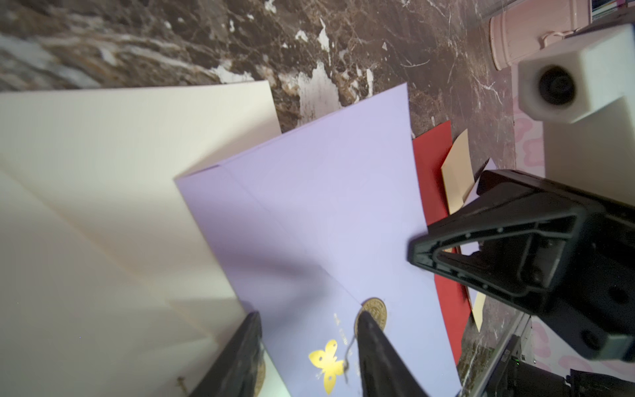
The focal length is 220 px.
In the plane at right angles to the fingers, the tool must move to align with the envelope near (307,211) by zero centimetres left and three centimetres up.
Taken left-right from the claw, the gold seal near (373,305) is located four centimetres right.
Counting only the direction the gripper points, the gold seal near (373,305) is ahead of the jaw tips by three centimetres.
Along the camera's viewing axis, the envelope near (307,211) is eleven centimetres out.
